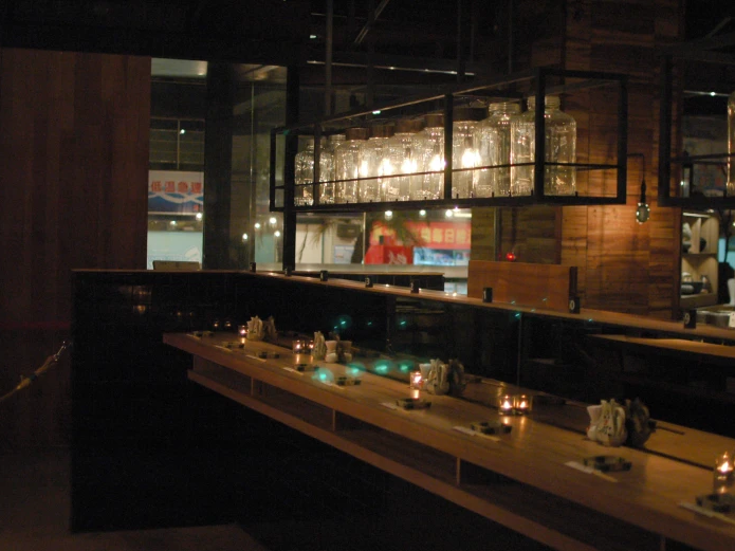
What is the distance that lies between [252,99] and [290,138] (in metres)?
3.14

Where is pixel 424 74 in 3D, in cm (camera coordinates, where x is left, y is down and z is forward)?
(-63, -222, 1045)

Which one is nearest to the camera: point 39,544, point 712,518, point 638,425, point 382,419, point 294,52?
point 712,518

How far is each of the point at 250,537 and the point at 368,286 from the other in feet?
6.21

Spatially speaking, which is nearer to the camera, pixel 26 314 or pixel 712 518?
pixel 712 518

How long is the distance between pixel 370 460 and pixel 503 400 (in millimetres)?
641

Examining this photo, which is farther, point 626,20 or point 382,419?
point 626,20

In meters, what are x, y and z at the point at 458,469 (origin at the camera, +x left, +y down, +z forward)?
(-0.30, 0.64, 3.14)

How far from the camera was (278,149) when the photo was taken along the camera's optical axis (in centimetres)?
902

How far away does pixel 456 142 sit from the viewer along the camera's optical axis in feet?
12.8

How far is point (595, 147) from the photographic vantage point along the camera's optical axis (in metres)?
8.85

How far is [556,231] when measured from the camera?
345 inches

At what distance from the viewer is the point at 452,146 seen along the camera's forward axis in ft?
12.5

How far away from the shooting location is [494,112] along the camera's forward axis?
3697mm

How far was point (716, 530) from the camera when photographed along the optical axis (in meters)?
2.03

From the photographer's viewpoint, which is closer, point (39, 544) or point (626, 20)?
point (39, 544)

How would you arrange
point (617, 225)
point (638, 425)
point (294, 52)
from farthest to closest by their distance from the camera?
point (617, 225), point (294, 52), point (638, 425)

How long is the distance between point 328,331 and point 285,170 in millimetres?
1182

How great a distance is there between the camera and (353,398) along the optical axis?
3.81 m

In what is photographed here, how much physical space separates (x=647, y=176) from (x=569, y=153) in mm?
5908

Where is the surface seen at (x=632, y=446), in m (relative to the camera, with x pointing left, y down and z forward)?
(-0.80, 0.51, 2.83)

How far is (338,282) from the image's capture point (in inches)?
214

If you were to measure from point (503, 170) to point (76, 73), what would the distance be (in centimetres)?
552
